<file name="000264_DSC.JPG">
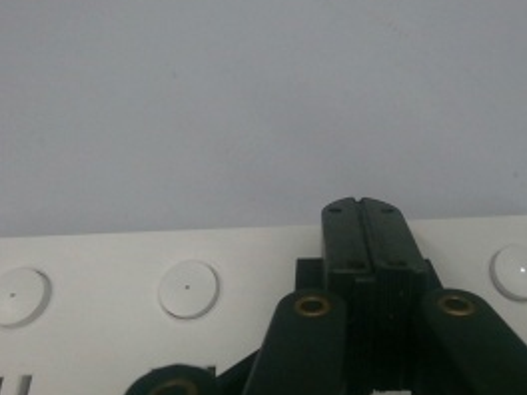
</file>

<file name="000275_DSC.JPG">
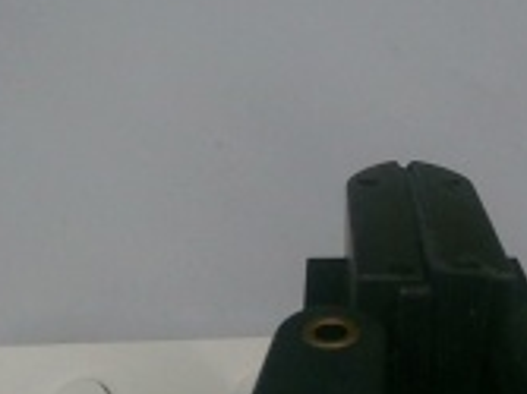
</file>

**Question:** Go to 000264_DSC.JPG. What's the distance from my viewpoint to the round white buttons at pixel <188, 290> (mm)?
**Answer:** 108 mm from the camera.

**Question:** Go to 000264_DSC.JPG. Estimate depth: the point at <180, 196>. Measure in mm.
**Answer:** That's 159 mm.

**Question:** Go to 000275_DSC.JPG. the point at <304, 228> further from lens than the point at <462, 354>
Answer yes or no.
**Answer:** Yes

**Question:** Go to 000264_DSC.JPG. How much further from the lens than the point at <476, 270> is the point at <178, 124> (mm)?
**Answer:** I'd say 69 mm.

